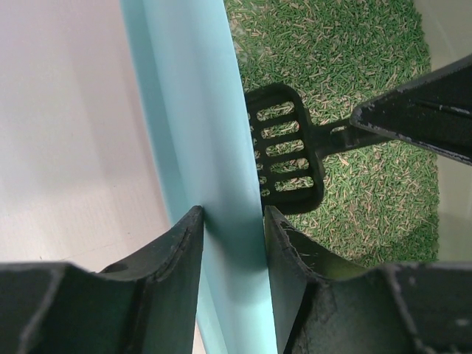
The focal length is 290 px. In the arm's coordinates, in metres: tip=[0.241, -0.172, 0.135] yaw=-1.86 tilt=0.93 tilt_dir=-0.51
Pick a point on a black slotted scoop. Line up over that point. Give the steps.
Black slotted scoop: at (307, 141)
Where the gripper would land: (233, 213)
Error right in the image ≈ 0.069 m
Error up in the image ≈ 0.046 m
Image right, in the arm's axes = (cos(yaw), sin(yaw)) = (cos(-1.86), sin(-1.86)) = (-0.285, -0.958)
Image up, in the arm's axes = (-sin(yaw), cos(yaw)) = (0.958, -0.285)
Move = error right × image right + error up × image up = 0.069 × (-0.285, -0.958) + 0.046 × (0.958, -0.285) = (0.024, -0.079) m
Goal = tip + move = (0.241, -0.172) + (0.024, -0.079) = (0.265, -0.251) m
Distance to move = √(0.024² + (-0.079)²) = 0.083 m
Lined up already (within 0.02 m)? 0.083 ≥ 0.02, so no
